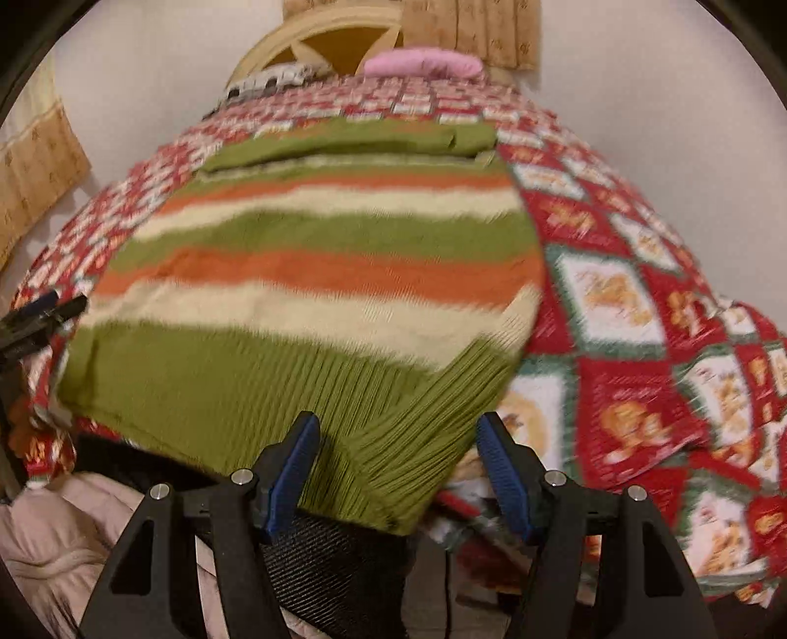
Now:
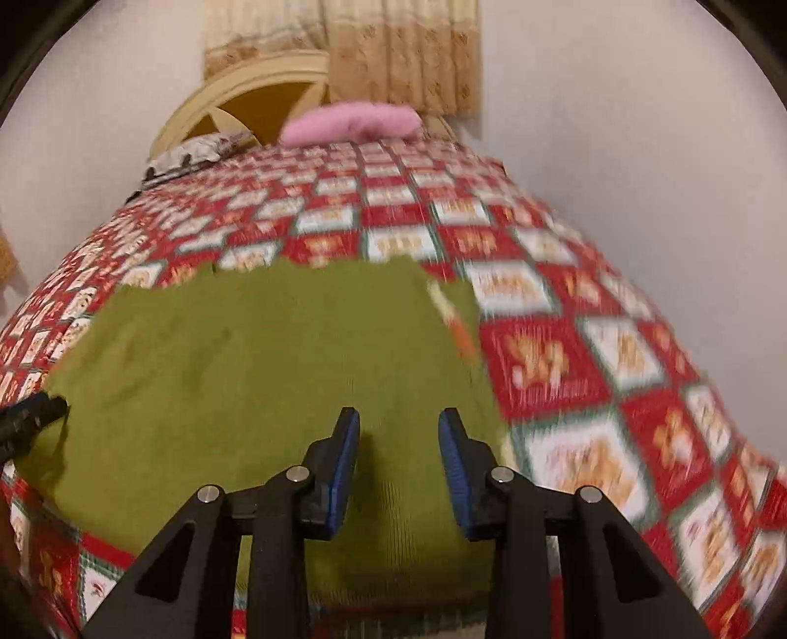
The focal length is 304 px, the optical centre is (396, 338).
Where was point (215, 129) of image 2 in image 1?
[296, 60]
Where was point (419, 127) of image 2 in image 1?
[482, 71]
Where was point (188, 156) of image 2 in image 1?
[273, 79]
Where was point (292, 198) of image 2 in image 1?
[383, 100]
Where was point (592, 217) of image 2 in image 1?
[633, 170]
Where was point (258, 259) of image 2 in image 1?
[368, 118]
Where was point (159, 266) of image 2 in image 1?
[289, 123]
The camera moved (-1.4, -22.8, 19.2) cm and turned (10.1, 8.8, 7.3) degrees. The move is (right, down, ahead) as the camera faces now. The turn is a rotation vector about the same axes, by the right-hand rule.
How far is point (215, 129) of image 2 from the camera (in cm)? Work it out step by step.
Same point in image 1: (296, 60)
Lens distortion: too large to triangulate
Depth ≈ 115.3 cm
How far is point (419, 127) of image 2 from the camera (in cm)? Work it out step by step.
Same point in image 1: (482, 71)
Lens distortion: too large to triangulate
Depth ≈ 95.3 cm
